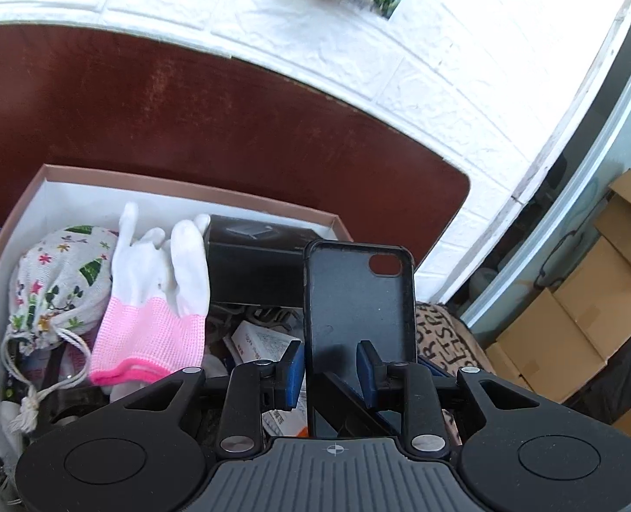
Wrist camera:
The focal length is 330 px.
**Determine the additional camera distance of the point at x=529, y=160 over the point at x=130, y=65. [centimetres] Leave out the unit.**
32.1

**How far do you reckon the point at x=180, y=62 is from the point at x=68, y=158? [centimetres] Leave out the unit.**
12.6

**Looking at this photo, what's the depth of the point at x=225, y=174? [centimetres] Leave out the unit.**
28.9

**distance camera the point at x=248, y=134
[centimetres] Leave out the unit.**
27.4

**Quick one: depth of the point at x=180, y=62? [centimetres] Leave out the unit.**
21.0

**The point at x=68, y=158 or the point at x=409, y=404, farther from camera?**
point at x=68, y=158

